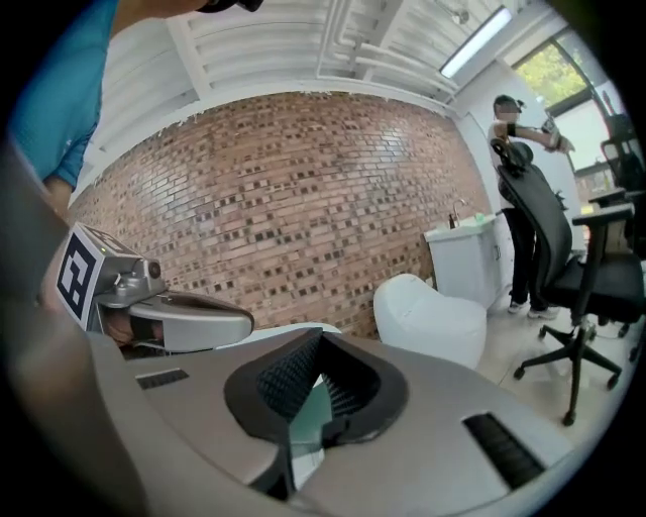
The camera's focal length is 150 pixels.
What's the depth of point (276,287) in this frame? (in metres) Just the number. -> 0.968
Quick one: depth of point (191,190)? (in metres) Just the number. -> 0.879
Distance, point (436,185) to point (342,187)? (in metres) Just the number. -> 1.083
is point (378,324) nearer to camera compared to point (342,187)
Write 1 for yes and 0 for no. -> 1
